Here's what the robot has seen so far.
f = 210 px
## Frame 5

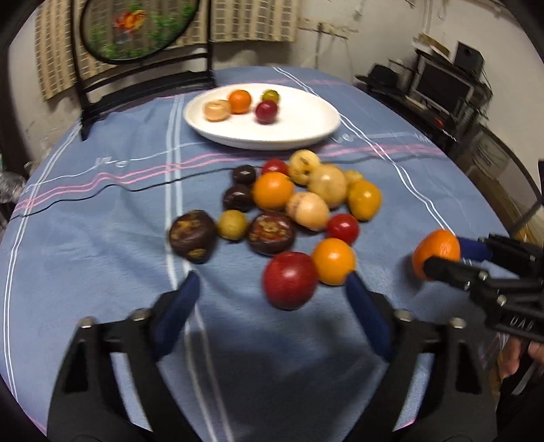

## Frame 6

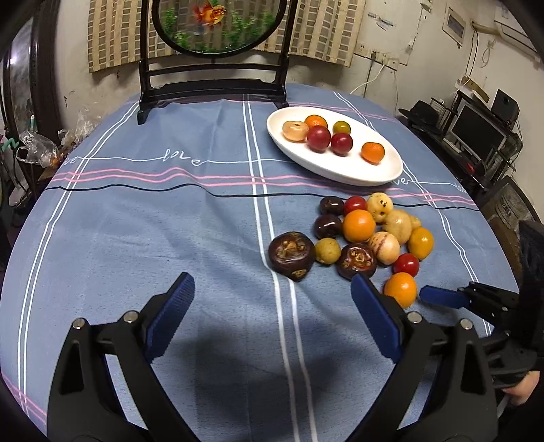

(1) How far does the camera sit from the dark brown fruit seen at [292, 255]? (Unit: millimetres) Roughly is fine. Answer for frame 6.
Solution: Roughly 182 mm from the viewpoint.
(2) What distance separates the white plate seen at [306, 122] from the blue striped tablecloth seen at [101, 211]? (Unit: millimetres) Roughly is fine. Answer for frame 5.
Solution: Around 330 mm, point to point.
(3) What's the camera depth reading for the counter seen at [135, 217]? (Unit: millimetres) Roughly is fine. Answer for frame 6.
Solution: 200 mm or so.
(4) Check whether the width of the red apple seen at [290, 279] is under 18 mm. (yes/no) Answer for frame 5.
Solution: no
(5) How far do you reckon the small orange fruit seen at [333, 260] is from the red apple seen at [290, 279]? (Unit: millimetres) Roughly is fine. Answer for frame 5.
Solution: The distance is about 39 mm.
